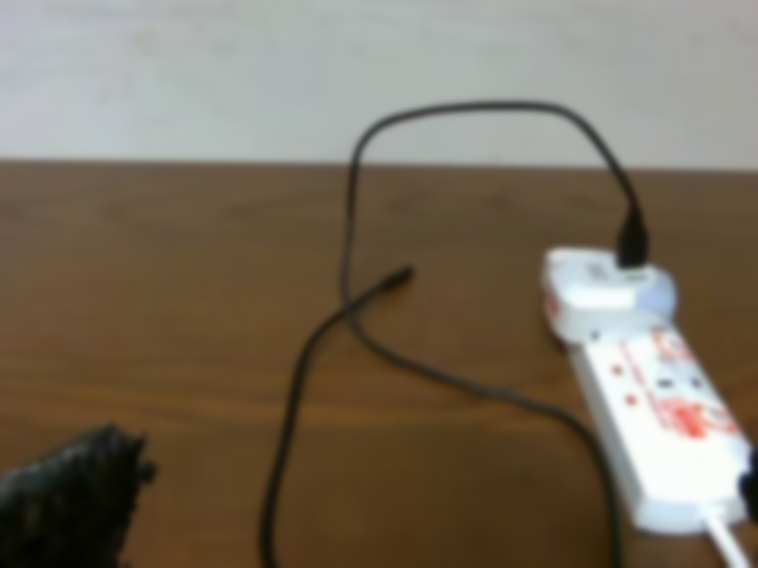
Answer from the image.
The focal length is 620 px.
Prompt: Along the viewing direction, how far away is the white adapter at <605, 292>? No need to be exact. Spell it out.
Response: three hundred thirty-two millimetres

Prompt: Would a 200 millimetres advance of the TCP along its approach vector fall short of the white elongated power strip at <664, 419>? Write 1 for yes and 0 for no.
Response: 0

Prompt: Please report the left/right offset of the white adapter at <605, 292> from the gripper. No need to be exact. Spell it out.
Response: ninety-three millimetres right

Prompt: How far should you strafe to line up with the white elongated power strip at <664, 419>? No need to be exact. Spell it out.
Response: one hundred eleven millimetres right

